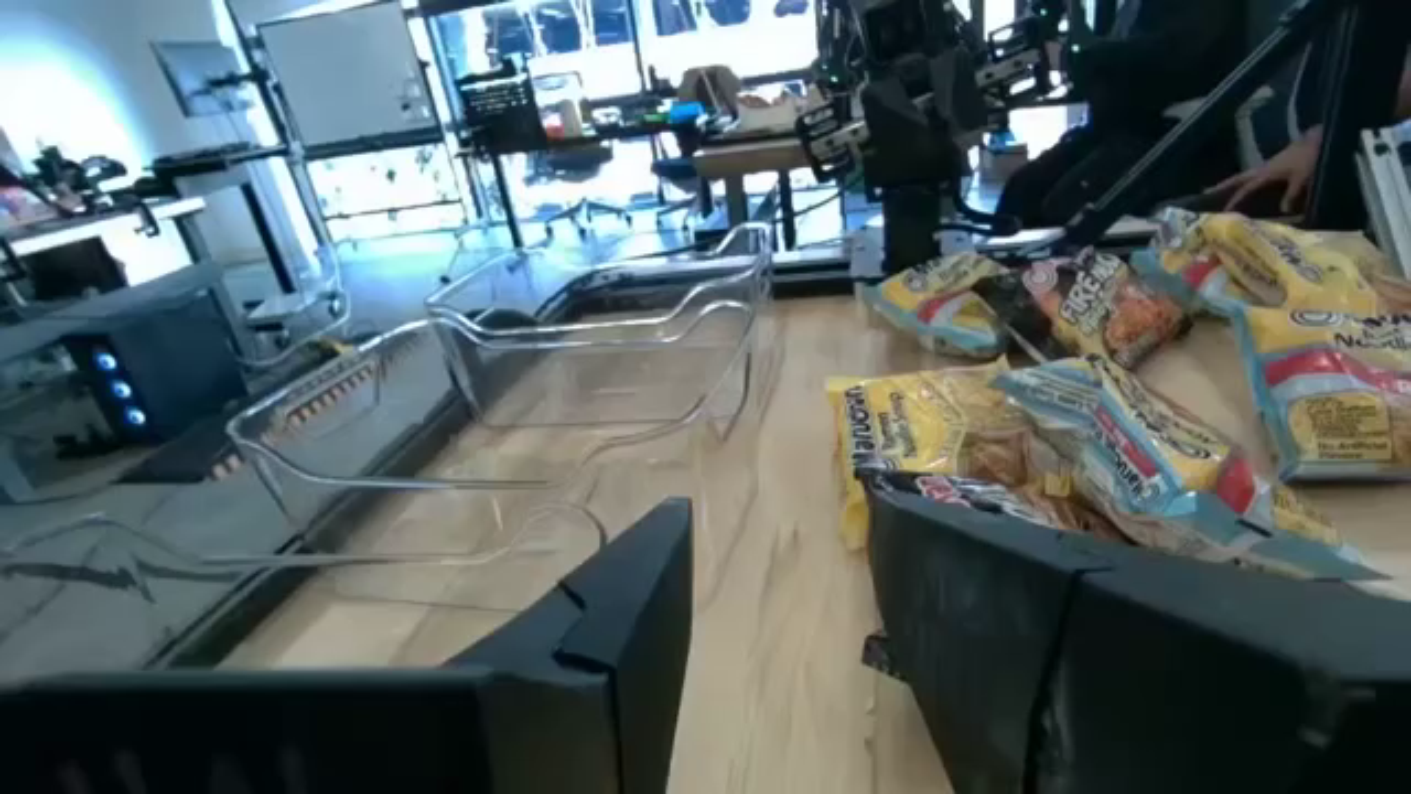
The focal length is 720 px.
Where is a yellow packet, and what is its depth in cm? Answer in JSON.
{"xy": [929, 422], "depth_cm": 40.7}
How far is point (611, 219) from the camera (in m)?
4.548
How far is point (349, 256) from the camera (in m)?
4.861
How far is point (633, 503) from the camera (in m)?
0.441
